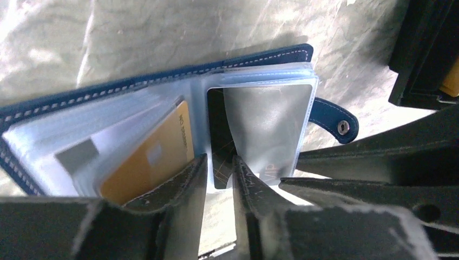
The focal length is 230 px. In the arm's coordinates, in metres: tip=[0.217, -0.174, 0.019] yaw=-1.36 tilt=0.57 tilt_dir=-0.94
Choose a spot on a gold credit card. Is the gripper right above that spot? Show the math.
Gold credit card: pixel (163, 154)
Where the gripper would land: (219, 158)
Gap right in the picture ~ -0.036 m
Gap up in the picture ~ 0.032 m
Picture right, in the arm's axes = (cos(yaw), sin(yaw)) = (cos(-1.36), sin(-1.36)) = (0.209, -0.978)
Picture up, in the arm's axes = (-sin(yaw), cos(yaw)) = (0.978, 0.209)
Move = gap right * picture right + gap up * picture up = -0.036 * (0.209, -0.978) + 0.032 * (0.978, 0.209) = (0.024, 0.042) m
Target = tip + move = (0.217, -0.174) + (0.024, 0.042) = (0.241, -0.132) m
Length of the move = sqrt(0.024**2 + 0.042**2) = 0.048 m
Lined up (within 0.02 m)? 0.048 >= 0.02, so no
